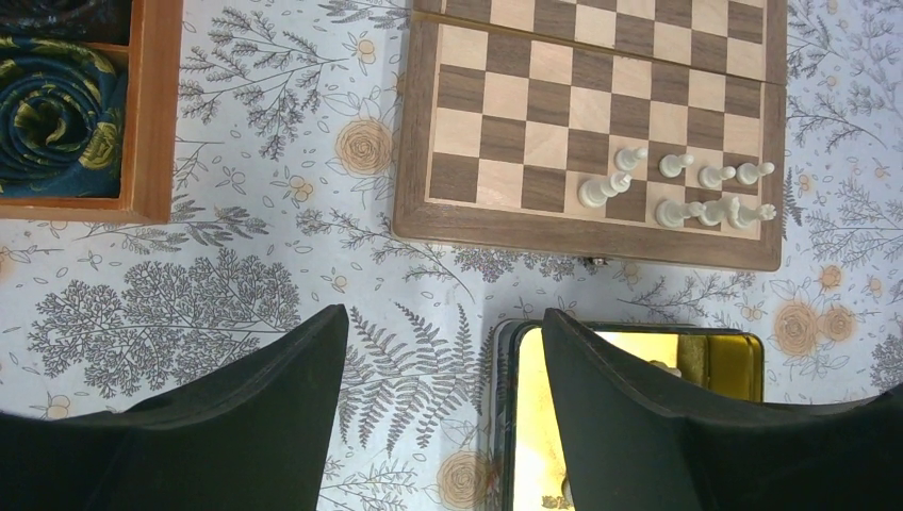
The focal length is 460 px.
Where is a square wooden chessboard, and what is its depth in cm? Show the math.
Pixel: (528, 103)
Edges: (584, 254), (605, 50)
Apparent span = √((605 − 584)² + (254 − 50)²) = 205 px
True span ≈ 14.7 cm
Depth = focal length × true span ÷ apparent span = 460 × 14.7 ÷ 205 = 33.0 cm
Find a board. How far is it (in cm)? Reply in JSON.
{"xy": [719, 36], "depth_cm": 34.2}
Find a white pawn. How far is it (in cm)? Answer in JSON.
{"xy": [712, 175], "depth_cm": 32.4}
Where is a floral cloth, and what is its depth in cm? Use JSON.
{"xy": [61, 80], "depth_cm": 24.4}
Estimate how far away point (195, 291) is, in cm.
28.9
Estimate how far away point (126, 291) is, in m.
0.281
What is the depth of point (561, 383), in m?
0.126
